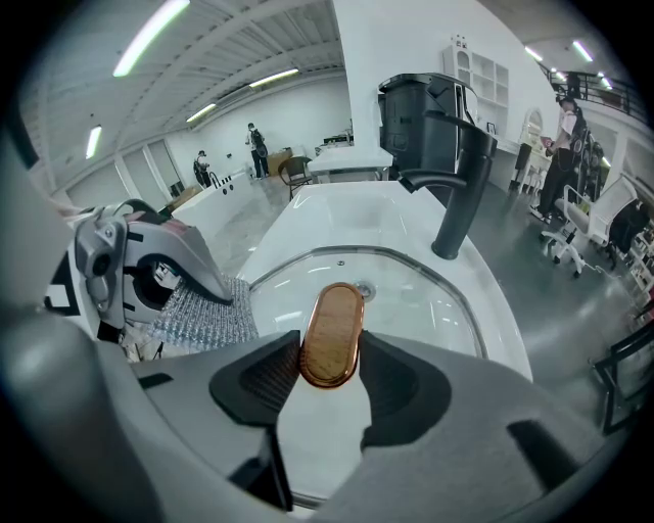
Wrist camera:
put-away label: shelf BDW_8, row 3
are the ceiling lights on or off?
on
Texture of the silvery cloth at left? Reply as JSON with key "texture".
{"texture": "woven mesh"}
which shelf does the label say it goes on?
It goes on shelf BDW_8.
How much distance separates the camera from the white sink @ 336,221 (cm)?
41.0 cm
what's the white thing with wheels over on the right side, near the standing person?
office chair
